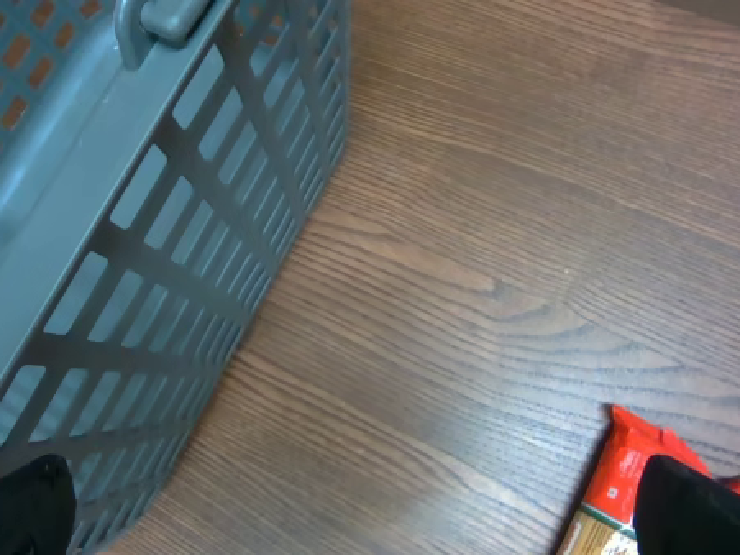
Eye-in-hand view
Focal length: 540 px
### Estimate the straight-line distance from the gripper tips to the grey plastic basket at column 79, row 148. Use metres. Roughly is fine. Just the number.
0.10

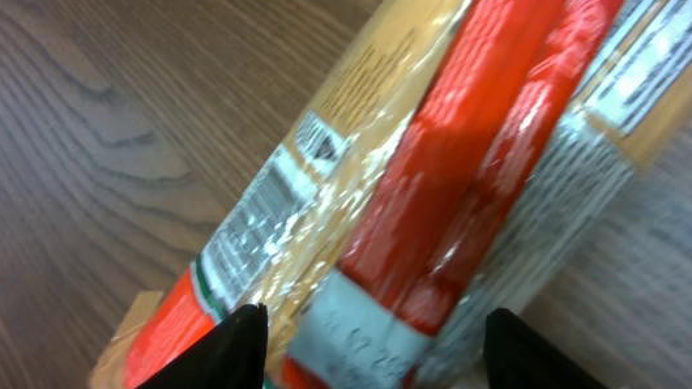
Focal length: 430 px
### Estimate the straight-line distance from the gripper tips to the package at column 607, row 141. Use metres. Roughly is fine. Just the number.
0.07

